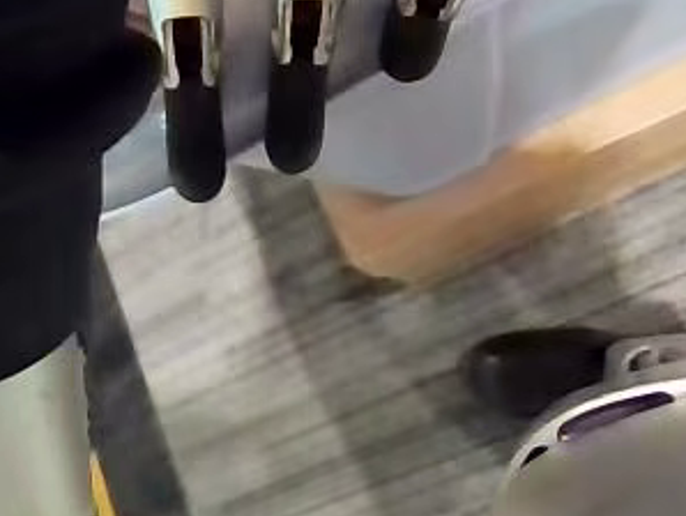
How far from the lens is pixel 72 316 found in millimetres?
76

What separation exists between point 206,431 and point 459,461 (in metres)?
0.24

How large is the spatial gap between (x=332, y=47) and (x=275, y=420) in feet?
1.84

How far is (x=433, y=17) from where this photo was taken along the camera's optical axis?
0.14m

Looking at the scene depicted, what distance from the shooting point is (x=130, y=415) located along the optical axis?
2.304 ft

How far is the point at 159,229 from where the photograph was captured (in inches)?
28.20

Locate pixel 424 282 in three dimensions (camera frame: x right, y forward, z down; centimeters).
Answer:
(6.8, 62.5, 2.0)

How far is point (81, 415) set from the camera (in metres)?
0.09

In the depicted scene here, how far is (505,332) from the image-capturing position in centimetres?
62.4

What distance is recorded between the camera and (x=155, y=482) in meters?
0.69

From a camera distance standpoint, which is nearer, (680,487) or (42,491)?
(42,491)

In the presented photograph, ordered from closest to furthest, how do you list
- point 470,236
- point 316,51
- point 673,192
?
point 316,51 < point 470,236 < point 673,192

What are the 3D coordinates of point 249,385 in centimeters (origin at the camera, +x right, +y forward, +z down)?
(-9.0, 67.5, 12.3)

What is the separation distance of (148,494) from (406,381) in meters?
0.28

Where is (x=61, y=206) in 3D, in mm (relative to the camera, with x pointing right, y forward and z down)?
(-28, 65, -5)

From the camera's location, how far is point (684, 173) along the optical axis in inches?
23.71

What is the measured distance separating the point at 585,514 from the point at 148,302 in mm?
624

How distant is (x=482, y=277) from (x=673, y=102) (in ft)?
0.80

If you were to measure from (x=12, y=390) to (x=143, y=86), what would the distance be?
35 millimetres

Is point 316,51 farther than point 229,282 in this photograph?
No

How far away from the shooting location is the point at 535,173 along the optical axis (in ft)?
1.47

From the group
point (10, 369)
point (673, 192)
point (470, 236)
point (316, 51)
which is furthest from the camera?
point (673, 192)

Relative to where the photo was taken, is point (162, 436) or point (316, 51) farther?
point (162, 436)
